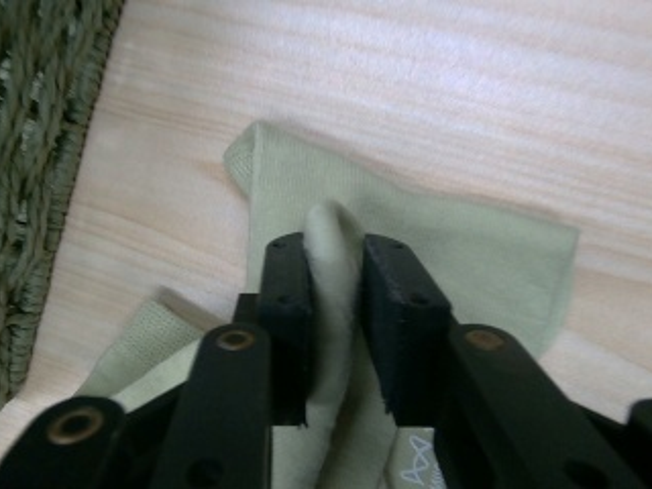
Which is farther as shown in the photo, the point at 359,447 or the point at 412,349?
the point at 359,447

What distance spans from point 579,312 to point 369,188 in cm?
6.4

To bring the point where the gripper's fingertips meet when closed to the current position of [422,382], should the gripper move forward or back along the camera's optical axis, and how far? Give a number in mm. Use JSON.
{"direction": "back", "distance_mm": 37}

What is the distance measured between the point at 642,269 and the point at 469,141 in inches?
2.14

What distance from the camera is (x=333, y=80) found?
4.81 inches

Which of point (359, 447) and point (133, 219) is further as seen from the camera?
point (133, 219)

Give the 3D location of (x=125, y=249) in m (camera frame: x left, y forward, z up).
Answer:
(0.061, 0.129, -0.001)

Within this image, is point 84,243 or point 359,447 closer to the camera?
point 359,447

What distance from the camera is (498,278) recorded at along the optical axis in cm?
11.3

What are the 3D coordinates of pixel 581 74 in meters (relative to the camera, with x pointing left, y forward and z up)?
(-0.065, 0.117, 0.043)

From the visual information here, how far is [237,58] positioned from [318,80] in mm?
24

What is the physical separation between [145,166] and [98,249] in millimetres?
29

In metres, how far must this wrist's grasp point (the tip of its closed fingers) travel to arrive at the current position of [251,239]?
0.023

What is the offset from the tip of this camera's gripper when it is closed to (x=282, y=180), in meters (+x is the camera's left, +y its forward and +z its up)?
(0.012, 0.003, 0.023)

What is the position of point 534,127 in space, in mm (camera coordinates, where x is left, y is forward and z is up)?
(-54, 119, 30)

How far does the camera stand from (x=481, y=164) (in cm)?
12.0

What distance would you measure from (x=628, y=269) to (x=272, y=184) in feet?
0.309

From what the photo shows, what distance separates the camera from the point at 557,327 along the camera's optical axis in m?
0.120

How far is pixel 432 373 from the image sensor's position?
2.98 inches

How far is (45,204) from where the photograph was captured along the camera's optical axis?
0.392ft

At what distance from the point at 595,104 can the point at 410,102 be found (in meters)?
0.046

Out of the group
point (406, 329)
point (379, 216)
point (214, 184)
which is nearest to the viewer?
point (406, 329)

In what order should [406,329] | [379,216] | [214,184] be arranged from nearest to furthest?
[406,329] → [379,216] → [214,184]

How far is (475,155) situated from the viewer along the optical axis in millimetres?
120

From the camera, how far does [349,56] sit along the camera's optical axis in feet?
0.398

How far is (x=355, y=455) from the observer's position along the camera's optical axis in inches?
4.05

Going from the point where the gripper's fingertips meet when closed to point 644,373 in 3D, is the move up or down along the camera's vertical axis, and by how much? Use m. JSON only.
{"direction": "down", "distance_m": 0.027}
